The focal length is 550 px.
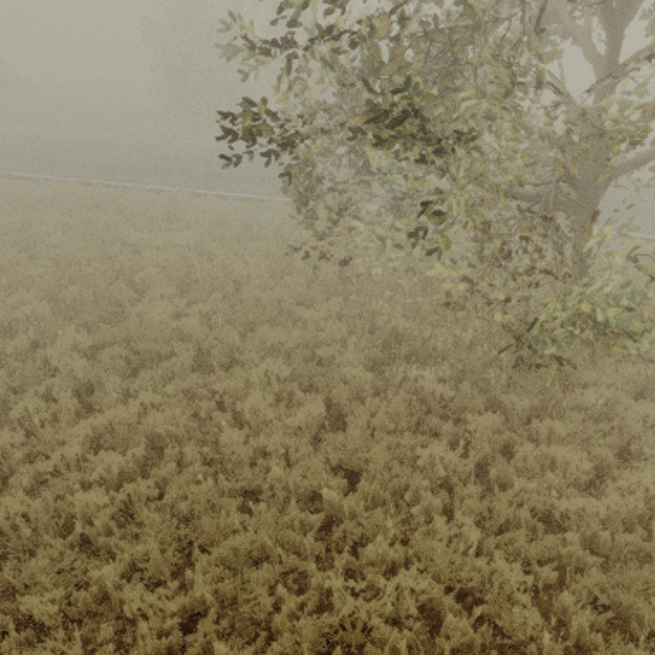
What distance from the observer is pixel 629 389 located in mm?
8749

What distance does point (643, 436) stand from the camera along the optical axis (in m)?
7.31

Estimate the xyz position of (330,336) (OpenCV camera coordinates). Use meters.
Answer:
(0.08, 0.20, 9.85)

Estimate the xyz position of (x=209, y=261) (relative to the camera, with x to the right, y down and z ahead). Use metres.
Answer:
(-2.92, -1.56, 14.54)

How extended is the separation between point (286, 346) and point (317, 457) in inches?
109

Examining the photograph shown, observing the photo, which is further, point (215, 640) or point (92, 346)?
point (92, 346)

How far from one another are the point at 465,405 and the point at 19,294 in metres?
9.39

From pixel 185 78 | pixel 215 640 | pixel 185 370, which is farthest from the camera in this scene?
pixel 185 78

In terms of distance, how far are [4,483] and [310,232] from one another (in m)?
9.34

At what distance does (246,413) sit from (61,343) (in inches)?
165

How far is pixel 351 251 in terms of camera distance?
13952 millimetres

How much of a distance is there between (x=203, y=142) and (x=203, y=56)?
403 cm

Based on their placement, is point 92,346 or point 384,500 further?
point 92,346

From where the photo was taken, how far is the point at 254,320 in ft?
35.2

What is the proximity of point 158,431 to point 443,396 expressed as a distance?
4.19 metres

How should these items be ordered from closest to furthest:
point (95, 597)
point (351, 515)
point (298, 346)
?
point (95, 597), point (351, 515), point (298, 346)

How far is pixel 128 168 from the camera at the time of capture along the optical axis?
22.7m

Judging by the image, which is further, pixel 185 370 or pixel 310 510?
pixel 185 370

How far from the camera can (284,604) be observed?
18.0 ft

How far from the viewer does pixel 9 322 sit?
1116 cm

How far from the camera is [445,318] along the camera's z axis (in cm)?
1031

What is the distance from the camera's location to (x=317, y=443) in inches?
314
